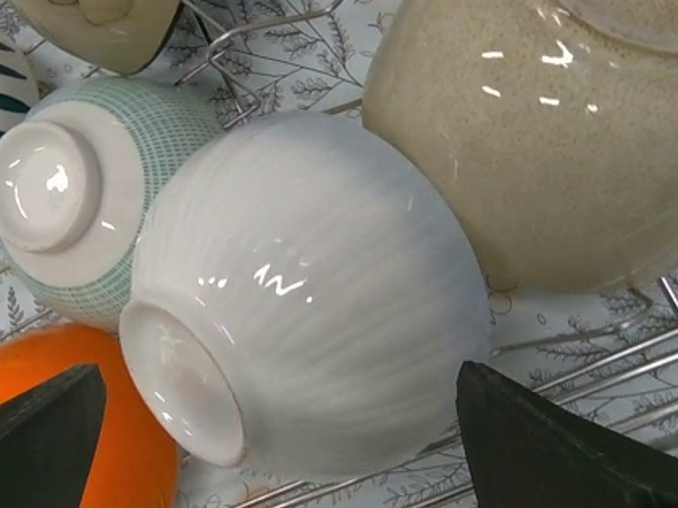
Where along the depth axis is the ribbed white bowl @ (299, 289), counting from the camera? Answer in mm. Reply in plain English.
The ribbed white bowl @ (299, 289) sits 151 mm from the camera.
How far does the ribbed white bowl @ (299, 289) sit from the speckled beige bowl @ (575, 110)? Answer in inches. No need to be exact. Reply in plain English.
Measured in 3D, the distance from the speckled beige bowl @ (575, 110) to the ribbed white bowl @ (299, 289) is 3 in.
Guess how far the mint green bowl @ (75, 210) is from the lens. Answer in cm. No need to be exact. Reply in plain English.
The estimated depth of the mint green bowl @ (75, 210) from the camera is 22 cm.
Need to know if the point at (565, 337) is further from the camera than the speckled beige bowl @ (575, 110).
yep
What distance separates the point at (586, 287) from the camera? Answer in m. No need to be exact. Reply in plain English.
The point at (586, 287) lies at roughly 0.18 m from the camera.
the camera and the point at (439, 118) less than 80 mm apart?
nope
